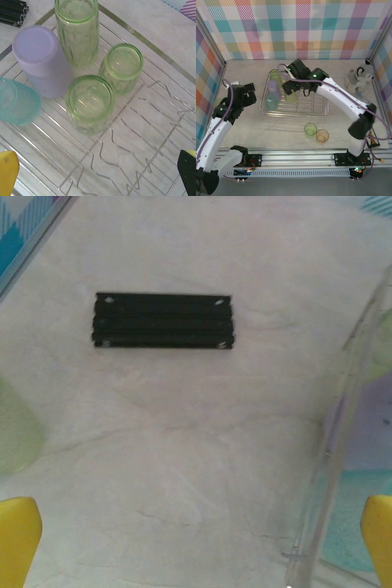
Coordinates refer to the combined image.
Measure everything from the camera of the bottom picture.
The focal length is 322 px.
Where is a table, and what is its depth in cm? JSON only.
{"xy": [187, 466], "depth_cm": 30.4}
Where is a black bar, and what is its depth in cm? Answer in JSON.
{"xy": [163, 320], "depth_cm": 34.1}
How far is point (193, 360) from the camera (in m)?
0.35
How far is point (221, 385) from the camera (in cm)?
33.9
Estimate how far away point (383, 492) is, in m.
0.19
